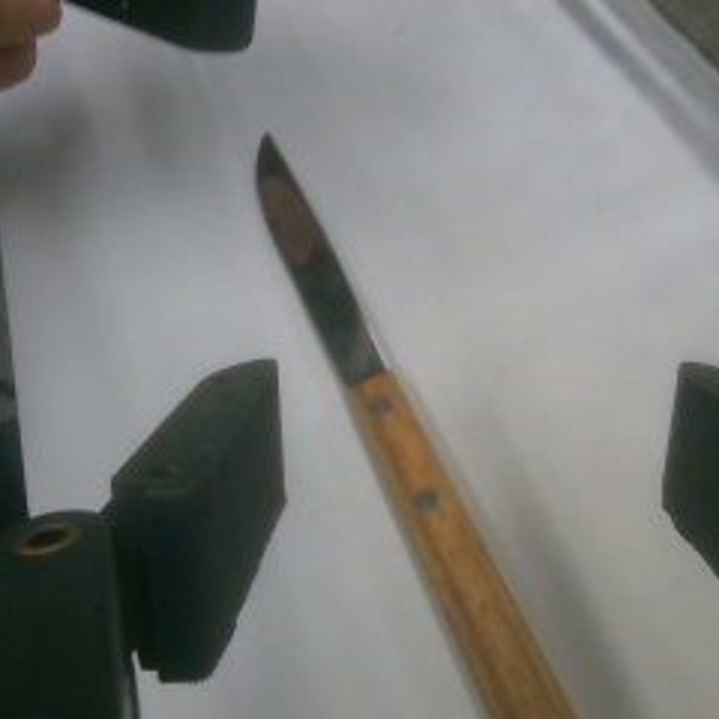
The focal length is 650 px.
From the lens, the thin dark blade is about 0.203 m away.
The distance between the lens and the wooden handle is 0.134 m.
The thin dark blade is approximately 0.014 m in width.
